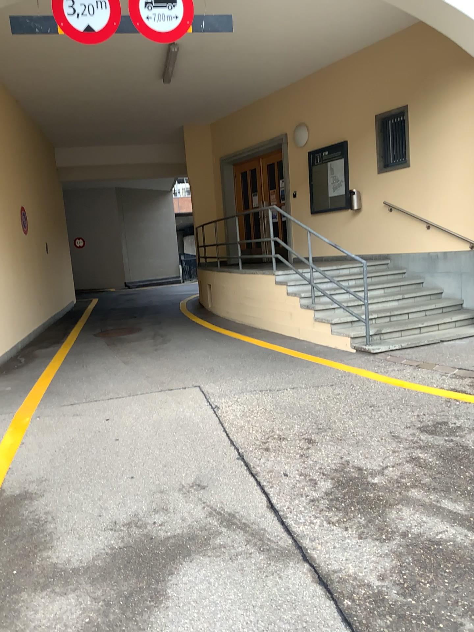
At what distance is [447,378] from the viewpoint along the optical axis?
4973mm

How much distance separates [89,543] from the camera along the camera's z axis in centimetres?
278

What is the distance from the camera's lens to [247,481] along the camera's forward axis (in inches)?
130

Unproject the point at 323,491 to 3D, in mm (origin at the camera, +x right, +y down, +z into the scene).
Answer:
(517, 1077, 3104)

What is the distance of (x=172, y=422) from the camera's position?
14.4 feet

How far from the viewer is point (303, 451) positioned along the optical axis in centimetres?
366

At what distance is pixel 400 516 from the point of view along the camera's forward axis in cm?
280

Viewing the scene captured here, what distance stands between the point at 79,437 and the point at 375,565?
8.51 ft

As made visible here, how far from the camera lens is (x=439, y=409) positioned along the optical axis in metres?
4.28

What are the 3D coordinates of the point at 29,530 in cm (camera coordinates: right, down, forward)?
(-115, 124, 294)

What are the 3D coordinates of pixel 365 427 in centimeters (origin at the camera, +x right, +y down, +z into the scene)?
(99, 90, 402)

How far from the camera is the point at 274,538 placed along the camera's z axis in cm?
269

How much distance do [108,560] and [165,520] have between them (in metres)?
0.40

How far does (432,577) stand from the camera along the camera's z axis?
231cm

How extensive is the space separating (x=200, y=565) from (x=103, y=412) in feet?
7.99
